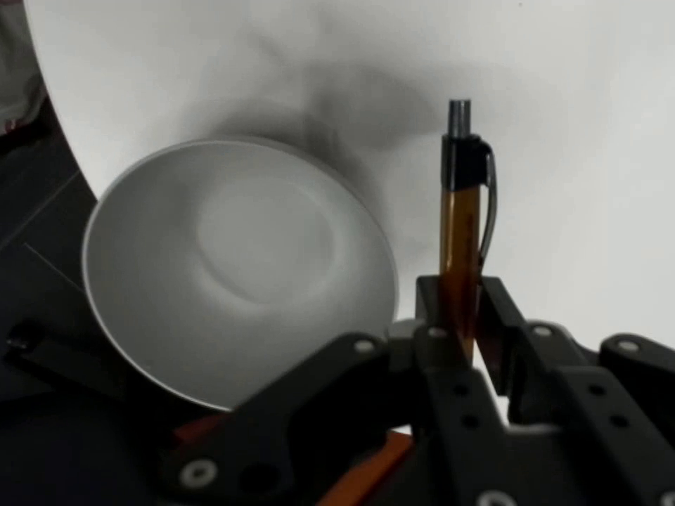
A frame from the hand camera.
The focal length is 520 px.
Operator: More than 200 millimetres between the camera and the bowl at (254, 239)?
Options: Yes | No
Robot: Yes
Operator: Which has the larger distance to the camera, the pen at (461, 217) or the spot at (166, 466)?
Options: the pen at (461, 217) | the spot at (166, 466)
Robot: the pen at (461, 217)
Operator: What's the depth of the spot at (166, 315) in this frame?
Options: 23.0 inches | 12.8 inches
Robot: 12.8 inches
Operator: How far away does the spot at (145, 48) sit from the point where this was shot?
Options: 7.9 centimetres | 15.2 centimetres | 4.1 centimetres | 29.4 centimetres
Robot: 29.4 centimetres
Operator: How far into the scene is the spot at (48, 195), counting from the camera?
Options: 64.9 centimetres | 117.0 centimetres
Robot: 117.0 centimetres
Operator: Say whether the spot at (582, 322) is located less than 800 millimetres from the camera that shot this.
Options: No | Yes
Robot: Yes
